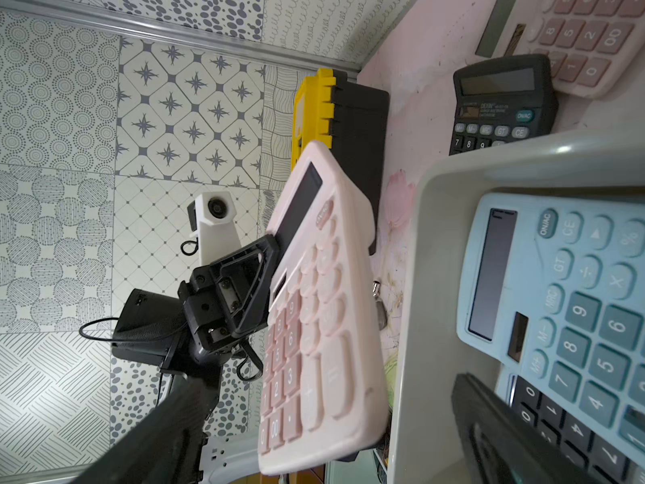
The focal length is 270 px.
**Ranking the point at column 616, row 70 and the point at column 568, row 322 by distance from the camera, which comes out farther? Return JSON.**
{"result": "point at column 616, row 70"}

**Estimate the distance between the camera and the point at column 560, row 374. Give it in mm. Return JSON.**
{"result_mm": 167}

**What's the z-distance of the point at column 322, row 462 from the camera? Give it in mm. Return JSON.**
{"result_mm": 98}

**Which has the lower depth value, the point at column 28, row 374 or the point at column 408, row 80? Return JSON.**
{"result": "point at column 408, row 80"}

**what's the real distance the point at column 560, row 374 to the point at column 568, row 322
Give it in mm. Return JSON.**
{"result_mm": 30}

